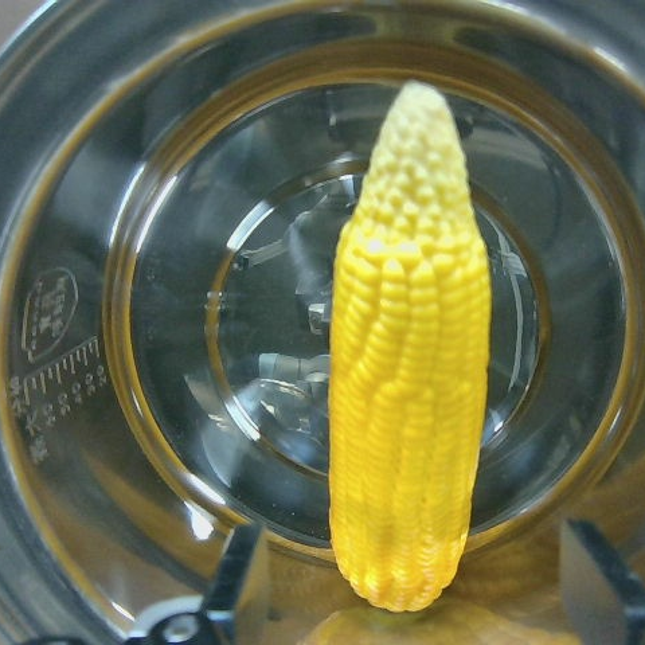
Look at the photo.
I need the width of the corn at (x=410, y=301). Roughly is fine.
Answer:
Around 5 centimeters across.
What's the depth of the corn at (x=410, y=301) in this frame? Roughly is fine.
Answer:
Looks like 16 centimeters.
